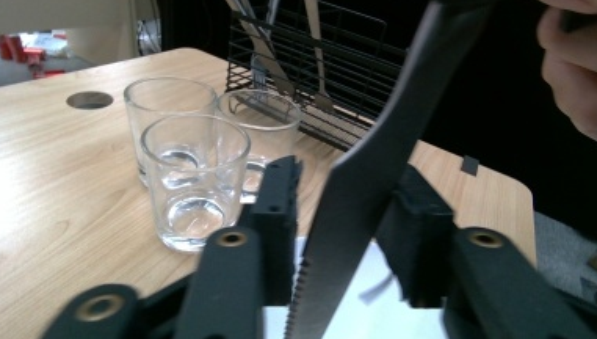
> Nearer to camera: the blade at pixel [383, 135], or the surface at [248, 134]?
blade at pixel [383, 135]
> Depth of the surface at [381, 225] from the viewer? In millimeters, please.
91
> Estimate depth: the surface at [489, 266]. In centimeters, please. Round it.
6
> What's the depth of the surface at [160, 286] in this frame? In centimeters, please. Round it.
24
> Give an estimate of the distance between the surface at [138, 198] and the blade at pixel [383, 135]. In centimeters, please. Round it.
28
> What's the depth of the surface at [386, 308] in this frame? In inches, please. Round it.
10
